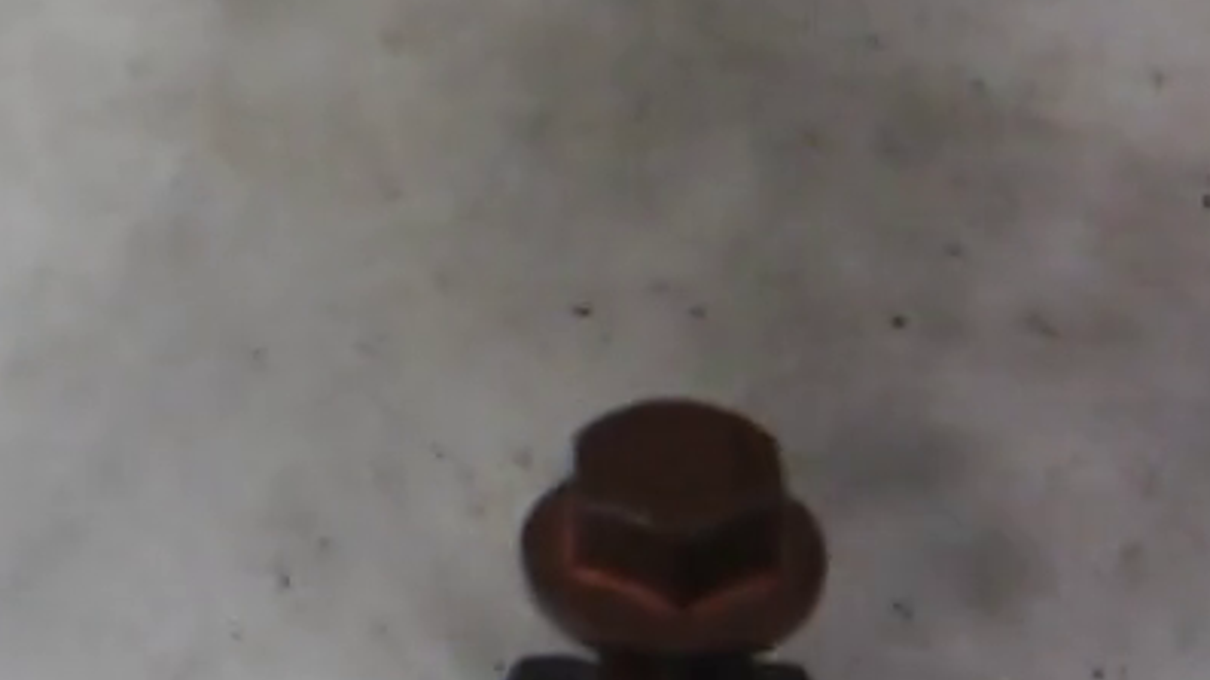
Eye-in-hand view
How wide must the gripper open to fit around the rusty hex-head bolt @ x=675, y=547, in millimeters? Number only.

18

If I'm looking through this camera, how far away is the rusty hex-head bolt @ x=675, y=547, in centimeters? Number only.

8.8

